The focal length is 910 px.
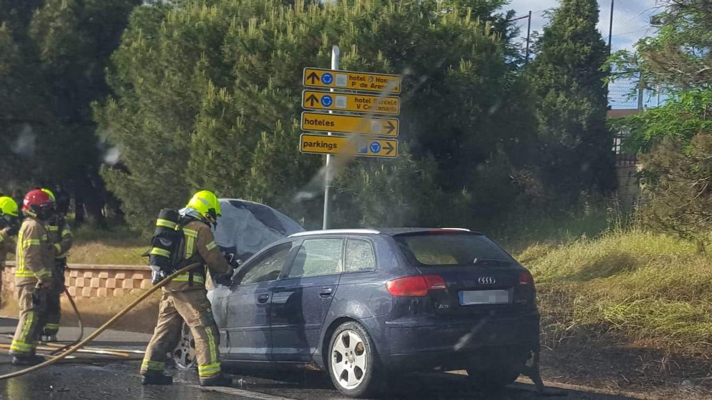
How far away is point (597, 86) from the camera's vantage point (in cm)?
2470

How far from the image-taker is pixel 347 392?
7.44m

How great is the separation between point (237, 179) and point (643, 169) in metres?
6.59

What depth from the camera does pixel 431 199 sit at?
48.9 ft

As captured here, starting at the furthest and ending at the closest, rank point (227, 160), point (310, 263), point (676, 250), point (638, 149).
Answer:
point (638, 149)
point (227, 160)
point (676, 250)
point (310, 263)

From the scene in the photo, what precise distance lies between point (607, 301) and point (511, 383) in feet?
9.50

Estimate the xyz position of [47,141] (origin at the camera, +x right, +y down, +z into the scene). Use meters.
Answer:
(-8.07, -1.54, 23.78)

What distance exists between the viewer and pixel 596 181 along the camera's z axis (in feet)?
71.4

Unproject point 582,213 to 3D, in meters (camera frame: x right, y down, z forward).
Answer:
(4.31, 0.25, 17.30)

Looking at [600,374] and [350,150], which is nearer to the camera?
[600,374]

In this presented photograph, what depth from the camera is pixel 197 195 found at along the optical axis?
8.22 meters

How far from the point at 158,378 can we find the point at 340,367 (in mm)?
1728

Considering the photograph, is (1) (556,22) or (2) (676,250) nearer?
(2) (676,250)

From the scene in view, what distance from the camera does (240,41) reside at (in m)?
15.8

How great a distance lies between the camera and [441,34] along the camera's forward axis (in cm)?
1552

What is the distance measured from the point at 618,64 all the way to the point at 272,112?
18.4ft

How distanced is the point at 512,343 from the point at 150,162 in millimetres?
11870

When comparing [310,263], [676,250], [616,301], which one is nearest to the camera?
[310,263]

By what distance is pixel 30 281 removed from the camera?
9.76m

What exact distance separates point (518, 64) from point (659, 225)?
1695 cm

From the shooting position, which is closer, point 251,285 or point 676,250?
point 251,285

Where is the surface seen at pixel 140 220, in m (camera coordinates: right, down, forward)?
(-4.28, 0.40, 18.08)

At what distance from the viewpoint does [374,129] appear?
12000 millimetres
